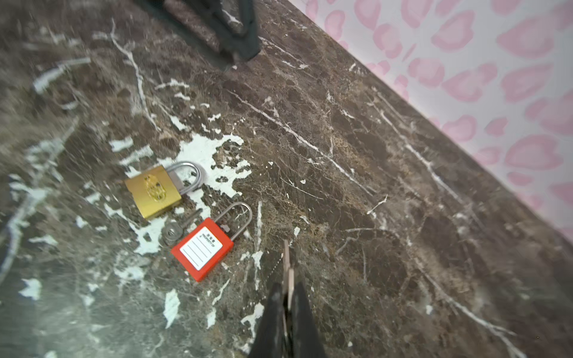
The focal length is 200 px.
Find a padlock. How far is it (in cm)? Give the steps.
Pixel: (203, 248)
Edge pixels: (184, 266), (250, 208)
Size in pixels = √((250 − 184)² + (266 − 208)²) = 88 px
Actual size ≈ 9.0 cm
Distance from the camera = focal length × actual size ÷ size in pixels = 200 × 9.0 ÷ 88 = 20.5 cm
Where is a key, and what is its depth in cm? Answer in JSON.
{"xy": [174, 230], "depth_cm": 21.4}
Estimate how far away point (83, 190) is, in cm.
20.9
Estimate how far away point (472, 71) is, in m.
0.391
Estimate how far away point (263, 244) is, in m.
0.234
